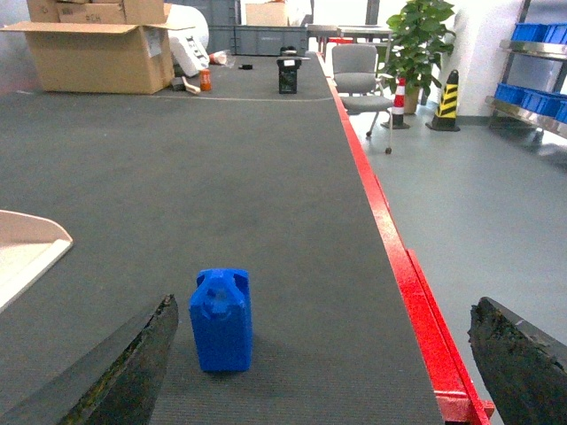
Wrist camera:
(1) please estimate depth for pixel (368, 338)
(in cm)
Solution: about 35.8 cm
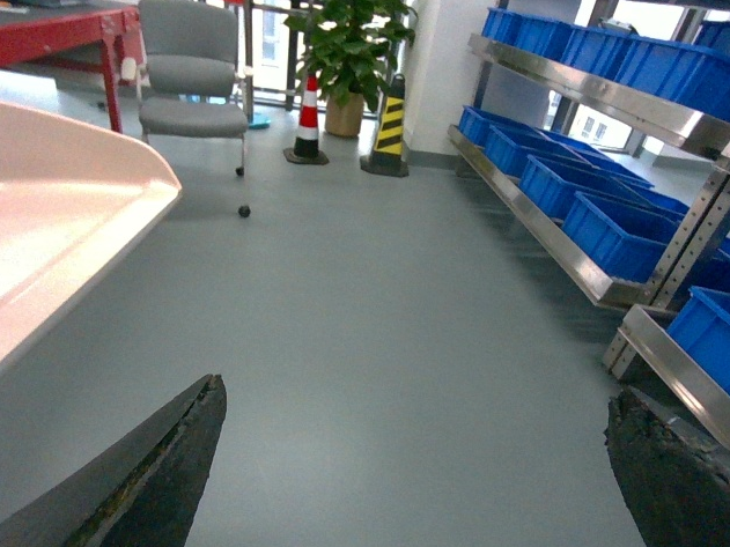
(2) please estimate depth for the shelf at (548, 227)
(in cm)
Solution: about 194.7 cm
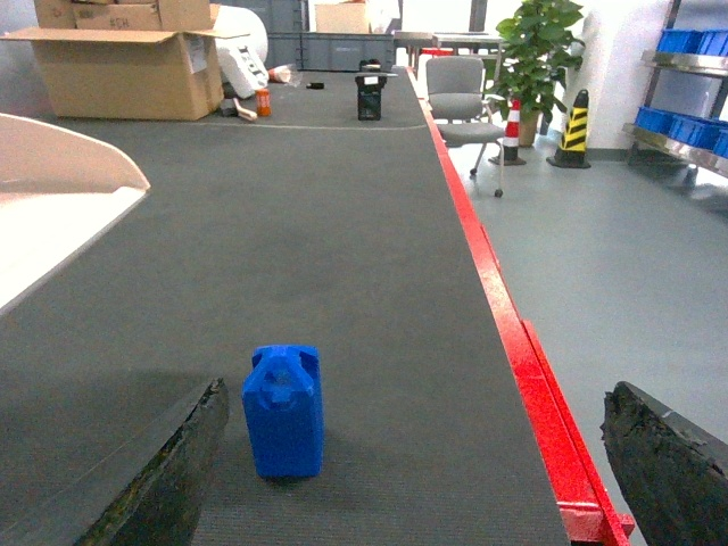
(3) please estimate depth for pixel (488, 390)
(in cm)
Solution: about 40.5 cm
